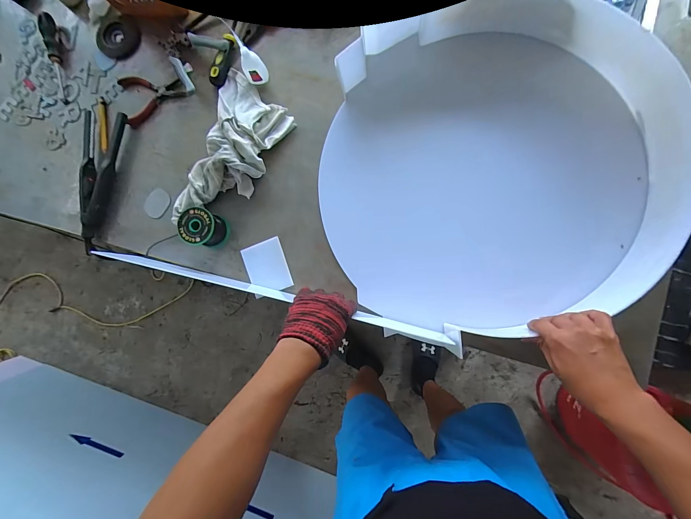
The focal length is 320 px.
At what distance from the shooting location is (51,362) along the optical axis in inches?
55.94

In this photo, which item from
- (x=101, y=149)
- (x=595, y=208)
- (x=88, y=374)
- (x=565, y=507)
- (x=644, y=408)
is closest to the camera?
(x=644, y=408)

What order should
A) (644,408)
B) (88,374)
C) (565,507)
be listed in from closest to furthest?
1. (644,408)
2. (565,507)
3. (88,374)

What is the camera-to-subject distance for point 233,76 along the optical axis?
2.182ft

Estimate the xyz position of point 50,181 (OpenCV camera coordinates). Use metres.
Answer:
(-0.660, -0.175, 0.711)

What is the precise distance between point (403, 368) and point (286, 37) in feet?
3.852

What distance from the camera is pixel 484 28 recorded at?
591 mm

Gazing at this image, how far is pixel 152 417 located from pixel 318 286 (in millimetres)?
1614

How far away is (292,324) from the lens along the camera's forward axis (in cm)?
44.0

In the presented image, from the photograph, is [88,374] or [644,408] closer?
[644,408]

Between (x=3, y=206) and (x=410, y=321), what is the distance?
0.975 m

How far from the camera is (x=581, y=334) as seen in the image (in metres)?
0.408

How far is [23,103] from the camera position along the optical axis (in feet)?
2.397

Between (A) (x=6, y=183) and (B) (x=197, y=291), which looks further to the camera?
(B) (x=197, y=291)

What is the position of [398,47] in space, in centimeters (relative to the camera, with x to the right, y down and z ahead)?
(10.3, -41.4, 62.2)

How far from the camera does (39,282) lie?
150.8 cm

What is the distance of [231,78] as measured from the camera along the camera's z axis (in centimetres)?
66.3

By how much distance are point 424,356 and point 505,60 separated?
3.231 ft

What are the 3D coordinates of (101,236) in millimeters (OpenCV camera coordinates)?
(-510, -48, 666)

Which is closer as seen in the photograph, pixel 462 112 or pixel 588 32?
pixel 588 32

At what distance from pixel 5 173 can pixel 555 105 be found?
1.182 m

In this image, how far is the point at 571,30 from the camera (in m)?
0.543

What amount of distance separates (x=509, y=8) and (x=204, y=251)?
71.0 cm
